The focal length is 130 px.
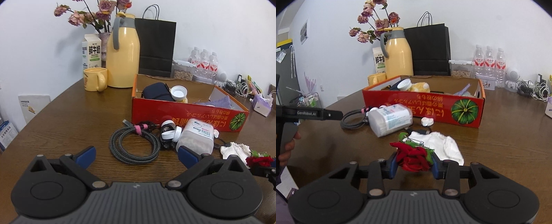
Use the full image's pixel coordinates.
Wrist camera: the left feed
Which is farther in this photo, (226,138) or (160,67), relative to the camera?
(160,67)

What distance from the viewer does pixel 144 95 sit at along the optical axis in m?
0.352

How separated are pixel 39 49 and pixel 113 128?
87.9 cm

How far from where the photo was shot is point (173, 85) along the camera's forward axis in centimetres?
46.1

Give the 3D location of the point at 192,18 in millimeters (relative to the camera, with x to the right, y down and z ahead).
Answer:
(323, -567, 540)

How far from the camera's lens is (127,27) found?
1.351ft

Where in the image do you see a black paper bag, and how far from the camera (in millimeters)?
(157, 48), 559 millimeters

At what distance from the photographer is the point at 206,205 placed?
37 millimetres

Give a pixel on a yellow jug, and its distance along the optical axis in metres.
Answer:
(122,57), 0.450 metres

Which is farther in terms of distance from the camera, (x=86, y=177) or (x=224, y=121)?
(x=224, y=121)

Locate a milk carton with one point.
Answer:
(91, 51)

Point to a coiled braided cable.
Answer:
(135, 146)

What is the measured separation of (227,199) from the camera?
0.122 ft

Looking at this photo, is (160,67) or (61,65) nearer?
(160,67)

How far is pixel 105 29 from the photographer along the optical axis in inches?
19.89

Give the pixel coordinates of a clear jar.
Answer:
(196, 136)

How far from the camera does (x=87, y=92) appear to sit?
0.451m

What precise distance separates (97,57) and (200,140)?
0.546 m

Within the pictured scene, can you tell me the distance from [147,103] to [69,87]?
40.0 cm

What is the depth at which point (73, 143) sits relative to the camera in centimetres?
22.7

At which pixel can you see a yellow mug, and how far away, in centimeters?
(95, 79), 43.7 centimeters

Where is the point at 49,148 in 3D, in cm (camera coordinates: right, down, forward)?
(-17.3, 6.5, 20.3)

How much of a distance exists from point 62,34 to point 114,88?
0.558 meters
